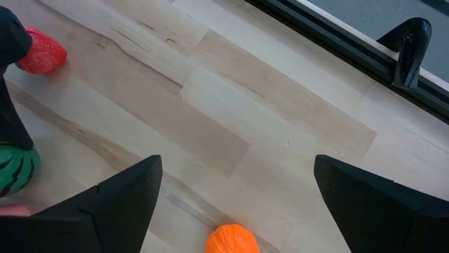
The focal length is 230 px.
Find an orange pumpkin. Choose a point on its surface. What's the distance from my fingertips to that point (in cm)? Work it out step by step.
Where the fingertips would meet: pixel (246, 164), depth ~ 10.9 cm
Orange pumpkin: pixel (231, 239), depth ~ 20.4 cm
Forward = object depth - fingertip depth = 20.4 - 10.9 = 9.5 cm
Right of the fingertips ~ -0.4 cm
Down from the fingertips ~ 8.4 cm
Straight-line distance = sqrt(forward**2 + right**2 + down**2) = sqrt(9.5**2 + (-0.4)**2 + 8.4**2) = 12.7 cm
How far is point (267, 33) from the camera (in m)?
0.27
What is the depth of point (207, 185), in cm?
24.0
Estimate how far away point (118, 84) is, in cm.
25.3
